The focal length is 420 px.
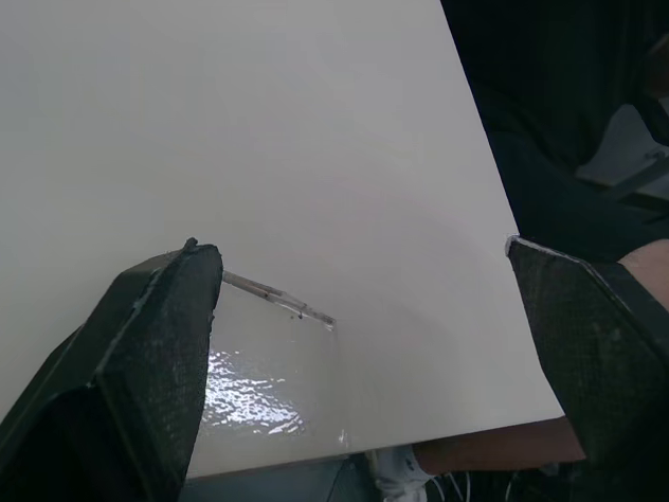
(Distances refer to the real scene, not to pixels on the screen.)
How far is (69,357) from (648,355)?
81 mm

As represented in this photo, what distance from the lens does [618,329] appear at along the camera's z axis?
0.208ft

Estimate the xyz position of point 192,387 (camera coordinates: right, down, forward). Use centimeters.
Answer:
(-2.7, 2.6, 7.8)

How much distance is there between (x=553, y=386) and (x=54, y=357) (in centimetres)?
8.8

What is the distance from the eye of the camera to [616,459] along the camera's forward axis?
0.213ft

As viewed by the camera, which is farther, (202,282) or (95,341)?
(202,282)

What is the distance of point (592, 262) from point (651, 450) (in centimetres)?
3.0

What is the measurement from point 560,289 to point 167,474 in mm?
76

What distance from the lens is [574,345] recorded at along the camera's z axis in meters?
0.075

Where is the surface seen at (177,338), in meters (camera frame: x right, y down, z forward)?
(-0.027, 0.015, 0.071)

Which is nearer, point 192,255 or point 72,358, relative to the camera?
point 72,358

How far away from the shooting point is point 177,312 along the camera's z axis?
0.071 meters

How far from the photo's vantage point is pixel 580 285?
73 millimetres

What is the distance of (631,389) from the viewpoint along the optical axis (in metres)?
0.061

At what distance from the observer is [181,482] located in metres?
0.071

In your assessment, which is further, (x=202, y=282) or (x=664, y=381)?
(x=202, y=282)

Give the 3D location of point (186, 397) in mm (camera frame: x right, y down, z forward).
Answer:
(-27, 26, 75)

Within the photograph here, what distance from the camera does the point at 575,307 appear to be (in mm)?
74

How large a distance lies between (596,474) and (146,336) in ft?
0.250

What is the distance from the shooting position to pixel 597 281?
6.9cm

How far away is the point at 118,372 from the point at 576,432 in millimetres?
77
